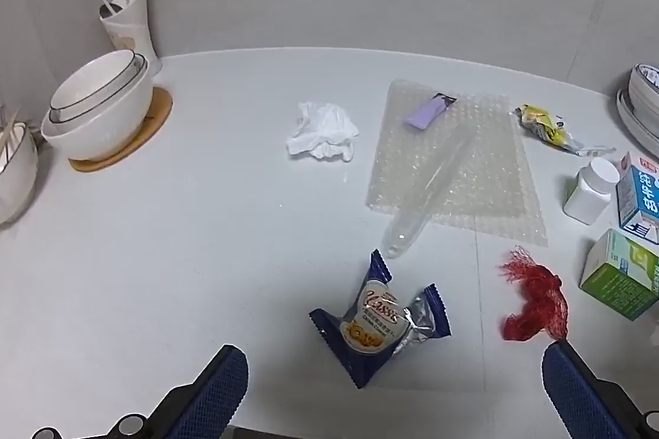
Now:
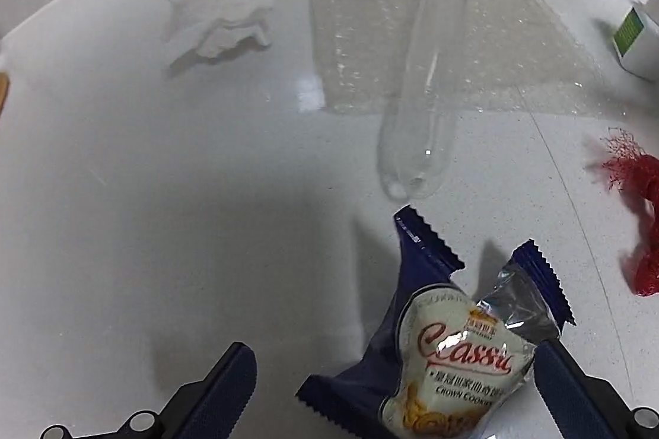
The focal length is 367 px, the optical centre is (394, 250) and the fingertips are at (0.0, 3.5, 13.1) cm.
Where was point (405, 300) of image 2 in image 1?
[364, 283]
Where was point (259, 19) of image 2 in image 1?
[348, 142]
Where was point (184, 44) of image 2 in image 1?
[304, 145]
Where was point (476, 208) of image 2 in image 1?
[420, 270]
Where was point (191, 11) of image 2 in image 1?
[311, 124]
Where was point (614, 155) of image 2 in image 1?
[514, 261]
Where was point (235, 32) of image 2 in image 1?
[333, 147]
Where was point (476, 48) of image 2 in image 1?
[460, 187]
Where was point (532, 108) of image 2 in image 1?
[477, 229]
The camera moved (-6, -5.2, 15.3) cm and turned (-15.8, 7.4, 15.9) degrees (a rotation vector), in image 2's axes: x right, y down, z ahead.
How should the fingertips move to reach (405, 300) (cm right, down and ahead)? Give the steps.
In image 1: (364, 283)
Lens distortion: small
Without the rotation = (364, 283) rotated by (15.8, -7.4, -15.9) degrees = (312, 196)
Shift in y = 196 - 300 = -104 px
Pixels from centre = 196 - 250 = -54 px
Depth = (focal length * move down - pixels from centre * move ahead) / shift = (367 * (-5.2) - (-54) * 15.3) / (-104) = (-1908.4 - (-826.2)) / (-104) = -1082.2 / (-104) = 10.4 cm
Right of the camera = (x - centre x) * depth / focal length = (405 - 394) * 10.4 / 367 = 0.3 cm
Down from the camera = (y - centre y) * depth / focal length = (300 - 250) * 10.4 / 367 = 1.4 cm
From the fingertips = (right, down, depth) - fingertips = (0.3, 1.4, 10.4) - (0.0, 3.5, 13.1) = (0.3, -2.1, -2.7) cm
Is that point where the fingertips would close? no
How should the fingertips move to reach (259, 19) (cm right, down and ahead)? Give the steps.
In image 1: (348, 142)
Lens distortion: too large to triangulate
Depth by eye ~ 17.6 cm
Right of the camera ~ -8.0 cm
Down from the camera ~ -13.8 cm
From the fingertips = (right, down, depth) - fingertips = (-8.0, -13.8, 17.6) - (0.0, 3.5, 13.1) = (-8.0, -17.3, 4.5) cm
Is that point where the fingertips would close? no
